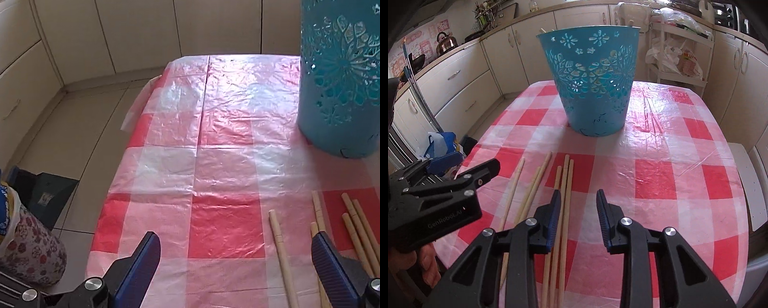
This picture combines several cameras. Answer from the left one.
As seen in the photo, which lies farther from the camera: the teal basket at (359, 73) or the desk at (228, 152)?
desk
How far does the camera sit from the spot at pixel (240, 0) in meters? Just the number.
0.853
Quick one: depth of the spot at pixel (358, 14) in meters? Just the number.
0.108
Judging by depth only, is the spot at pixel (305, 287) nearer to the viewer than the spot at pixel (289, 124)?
yep
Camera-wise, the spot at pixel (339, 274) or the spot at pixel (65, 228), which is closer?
spot at pixel (339, 274)
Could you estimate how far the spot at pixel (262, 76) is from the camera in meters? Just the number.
0.315
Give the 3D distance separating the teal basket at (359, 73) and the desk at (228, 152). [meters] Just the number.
0.136
